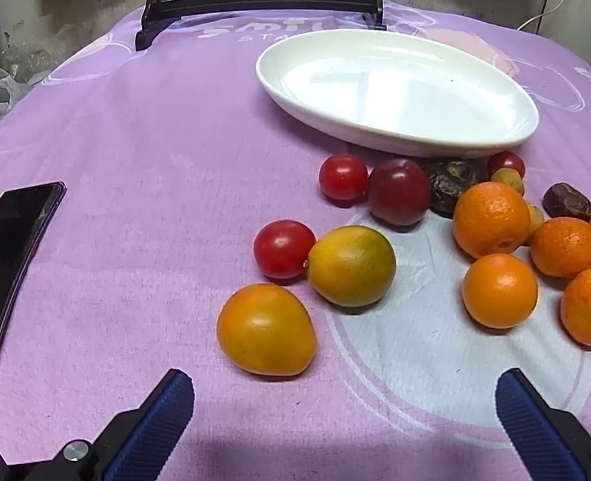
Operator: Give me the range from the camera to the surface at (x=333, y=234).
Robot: 16.7 cm
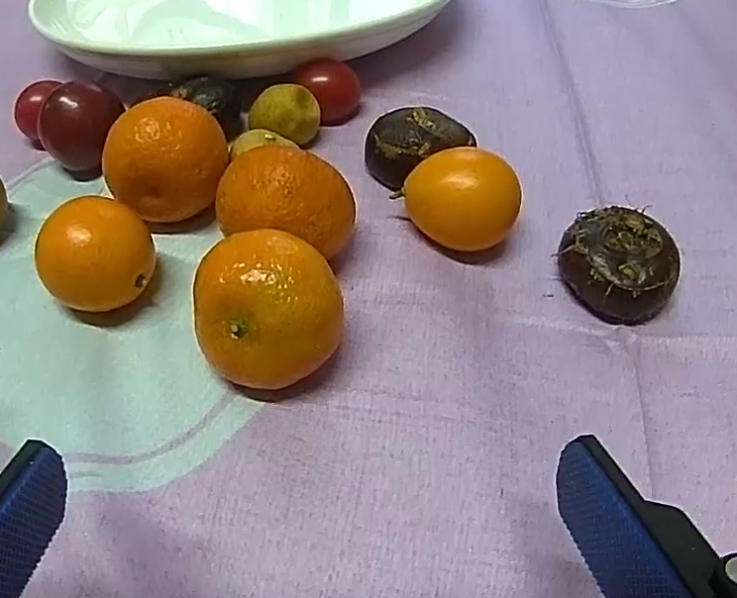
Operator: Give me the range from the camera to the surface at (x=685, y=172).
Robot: 23.7 cm
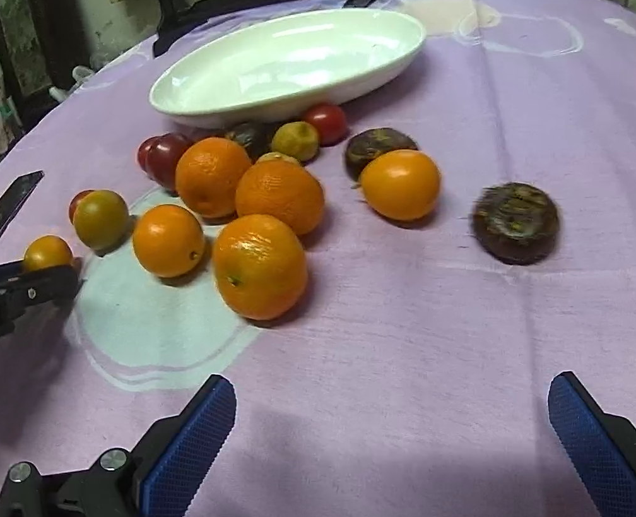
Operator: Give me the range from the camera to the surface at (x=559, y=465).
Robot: 9.8 cm
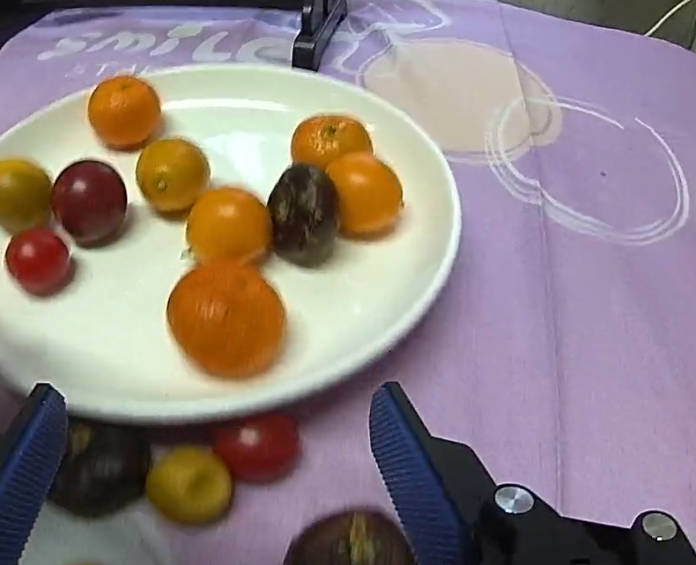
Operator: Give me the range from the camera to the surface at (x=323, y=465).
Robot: 19.0 cm
